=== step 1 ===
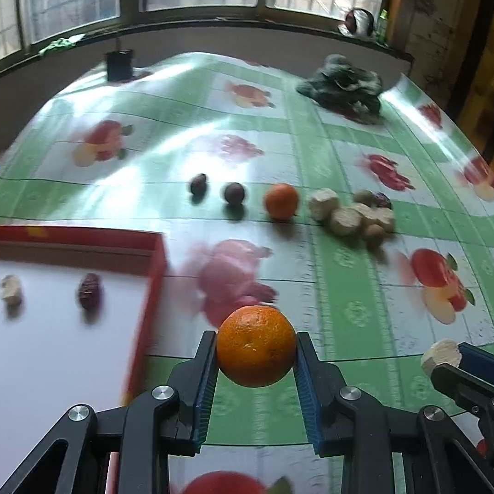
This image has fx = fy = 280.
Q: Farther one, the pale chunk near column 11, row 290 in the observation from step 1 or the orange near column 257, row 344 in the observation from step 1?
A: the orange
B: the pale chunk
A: B
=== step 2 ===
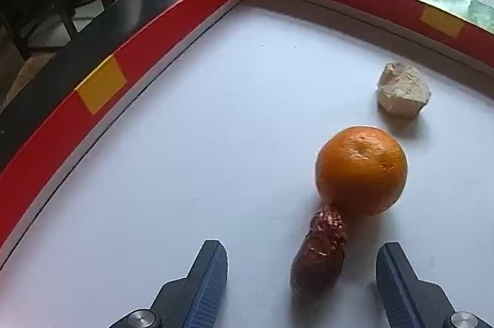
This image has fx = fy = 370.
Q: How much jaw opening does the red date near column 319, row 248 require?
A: 1.5 centimetres
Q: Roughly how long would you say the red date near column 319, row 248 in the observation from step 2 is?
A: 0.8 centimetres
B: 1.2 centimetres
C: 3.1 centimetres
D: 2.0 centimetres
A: C
